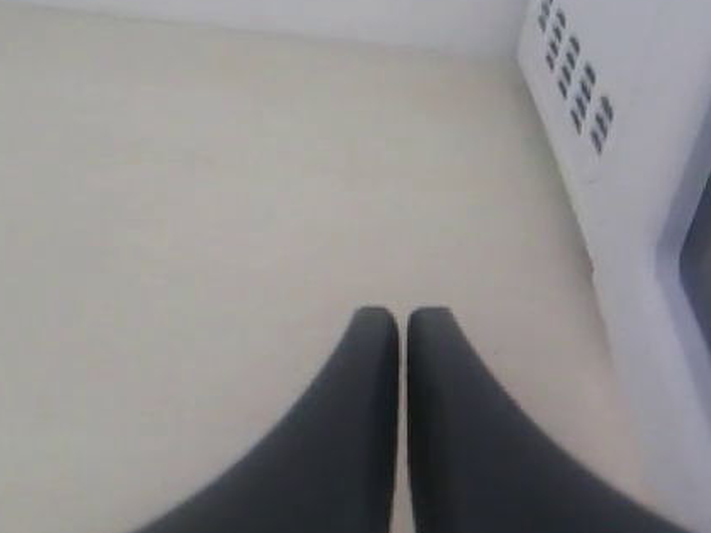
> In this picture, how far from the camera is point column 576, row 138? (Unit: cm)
Roughly 48.5 centimetres
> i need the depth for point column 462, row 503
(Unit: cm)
Roughly 6.8 centimetres
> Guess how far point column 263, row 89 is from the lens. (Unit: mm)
Roughly 595 millimetres
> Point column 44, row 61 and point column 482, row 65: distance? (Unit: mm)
Roughly 329 millimetres
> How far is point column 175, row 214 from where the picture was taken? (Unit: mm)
Roughly 470 millimetres
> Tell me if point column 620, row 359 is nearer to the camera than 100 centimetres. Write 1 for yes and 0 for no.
1
